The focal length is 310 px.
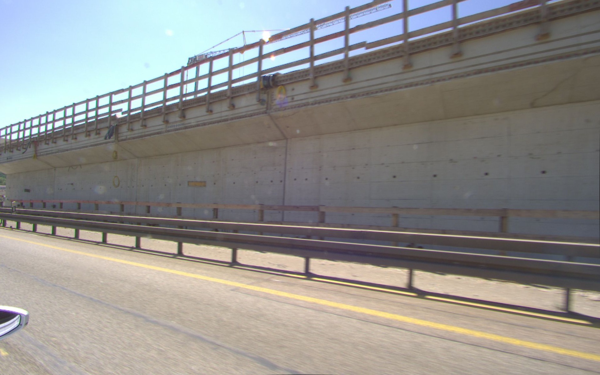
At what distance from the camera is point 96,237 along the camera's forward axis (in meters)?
11.5

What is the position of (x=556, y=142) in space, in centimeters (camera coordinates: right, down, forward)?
(586, -112, 701)

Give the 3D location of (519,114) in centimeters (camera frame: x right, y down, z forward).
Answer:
(527, -182, 736)

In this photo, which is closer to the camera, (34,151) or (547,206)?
(547,206)

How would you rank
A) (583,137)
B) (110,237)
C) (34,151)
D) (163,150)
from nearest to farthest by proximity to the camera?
(583,137) < (110,237) < (163,150) < (34,151)

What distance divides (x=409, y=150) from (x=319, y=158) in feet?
9.58

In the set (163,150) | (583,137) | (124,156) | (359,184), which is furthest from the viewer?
(124,156)

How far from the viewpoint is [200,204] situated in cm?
1344

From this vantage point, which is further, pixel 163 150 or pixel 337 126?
pixel 163 150

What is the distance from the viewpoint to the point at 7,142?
87.3 feet

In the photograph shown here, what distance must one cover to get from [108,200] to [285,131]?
976 centimetres

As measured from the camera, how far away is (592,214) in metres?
5.47

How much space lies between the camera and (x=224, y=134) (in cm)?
1180

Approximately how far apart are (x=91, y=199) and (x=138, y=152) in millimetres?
6160

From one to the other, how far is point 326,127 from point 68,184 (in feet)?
64.5

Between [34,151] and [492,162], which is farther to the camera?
[34,151]

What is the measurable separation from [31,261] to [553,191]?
12081 mm

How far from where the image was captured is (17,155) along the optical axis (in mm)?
22732

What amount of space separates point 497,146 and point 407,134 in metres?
2.22

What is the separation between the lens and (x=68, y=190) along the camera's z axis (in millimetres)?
20532

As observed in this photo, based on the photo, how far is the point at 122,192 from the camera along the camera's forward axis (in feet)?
55.6

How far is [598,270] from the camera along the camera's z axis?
656 cm

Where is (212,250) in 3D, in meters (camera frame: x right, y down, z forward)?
(-2.48, 1.56, 8.69)
